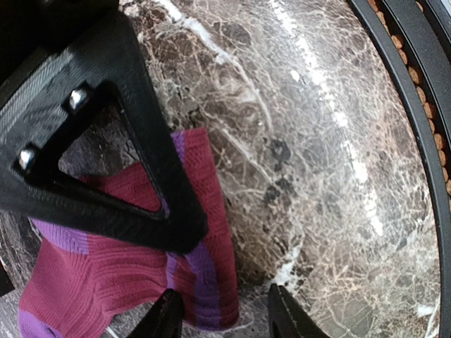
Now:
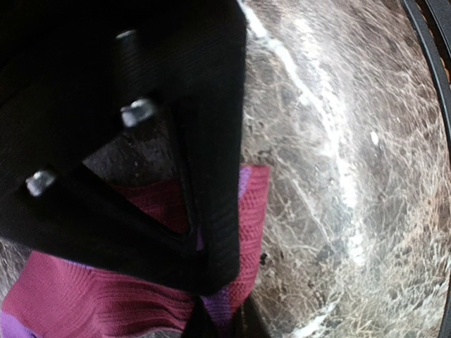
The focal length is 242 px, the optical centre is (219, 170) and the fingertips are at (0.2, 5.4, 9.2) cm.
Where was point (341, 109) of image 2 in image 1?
[256, 58]
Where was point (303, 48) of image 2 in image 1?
[214, 17]
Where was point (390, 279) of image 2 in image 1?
[355, 215]
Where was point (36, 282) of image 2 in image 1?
[46, 275]
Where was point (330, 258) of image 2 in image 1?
[279, 199]
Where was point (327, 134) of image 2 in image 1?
[246, 83]
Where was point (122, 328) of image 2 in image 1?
[115, 302]
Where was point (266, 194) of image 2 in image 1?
[208, 148]
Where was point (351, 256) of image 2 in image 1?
[301, 194]
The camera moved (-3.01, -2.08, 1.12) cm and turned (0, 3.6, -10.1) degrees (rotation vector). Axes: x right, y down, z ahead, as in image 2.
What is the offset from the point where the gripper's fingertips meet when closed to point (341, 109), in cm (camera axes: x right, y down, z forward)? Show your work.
Match in image 1: (256, 58)
Lens distortion: too large to triangulate
Estimated depth ≈ 8.5 cm
Right of the camera ≈ 4.8 cm
Down from the camera ≈ -2.4 cm
From the fingertips = (right, down, depth) - fingertips = (4.8, -2.4, 8.5) - (0.2, 5.4, 9.2) = (4.6, -7.8, -0.7) cm
Would closing now pinch that exact spot? no
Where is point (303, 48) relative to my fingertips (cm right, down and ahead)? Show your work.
Match in image 1: (214, 17)
Lens distortion: too large to triangulate
Estimated depth ≈ 8.6 cm
Right of the camera ≈ 3.4 cm
Down from the camera ≈ -4.9 cm
From the fingertips = (right, down, depth) - fingertips = (3.4, -4.9, 8.6) - (0.2, 5.4, 9.2) = (3.2, -10.3, -0.6) cm
Would closing now pinch that exact spot? no
